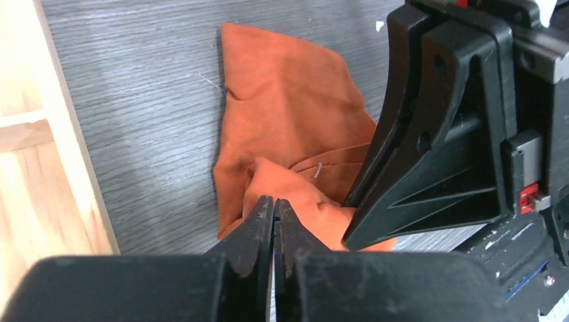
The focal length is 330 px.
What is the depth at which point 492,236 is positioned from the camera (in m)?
0.296

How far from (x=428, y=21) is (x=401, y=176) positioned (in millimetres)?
65

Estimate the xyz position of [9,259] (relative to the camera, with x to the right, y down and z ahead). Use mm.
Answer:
(-119, 42, 135)

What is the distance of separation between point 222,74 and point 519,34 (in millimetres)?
141

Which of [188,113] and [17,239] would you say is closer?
[17,239]

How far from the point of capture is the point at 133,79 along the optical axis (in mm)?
167

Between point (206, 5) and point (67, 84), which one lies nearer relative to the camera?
point (67, 84)

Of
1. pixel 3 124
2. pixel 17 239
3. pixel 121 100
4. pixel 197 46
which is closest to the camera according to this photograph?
pixel 3 124

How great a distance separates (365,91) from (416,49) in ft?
0.347

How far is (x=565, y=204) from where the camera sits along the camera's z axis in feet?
1.109

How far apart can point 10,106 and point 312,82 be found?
156 mm

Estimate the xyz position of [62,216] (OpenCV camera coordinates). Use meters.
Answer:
(-0.102, 0.026, 0.145)

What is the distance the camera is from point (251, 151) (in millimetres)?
187

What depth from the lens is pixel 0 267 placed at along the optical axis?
133mm

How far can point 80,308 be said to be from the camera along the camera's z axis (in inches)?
1.19

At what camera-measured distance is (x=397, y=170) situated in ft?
0.497

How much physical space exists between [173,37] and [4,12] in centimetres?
7.3

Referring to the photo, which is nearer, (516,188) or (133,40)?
(516,188)

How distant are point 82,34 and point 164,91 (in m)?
0.046

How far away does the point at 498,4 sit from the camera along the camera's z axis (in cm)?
11.2

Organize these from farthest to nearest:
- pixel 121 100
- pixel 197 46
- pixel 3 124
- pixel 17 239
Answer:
1. pixel 197 46
2. pixel 121 100
3. pixel 17 239
4. pixel 3 124

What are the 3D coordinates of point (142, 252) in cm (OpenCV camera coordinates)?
(-7.3, 4.7, 16.2)

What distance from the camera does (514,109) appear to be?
120mm
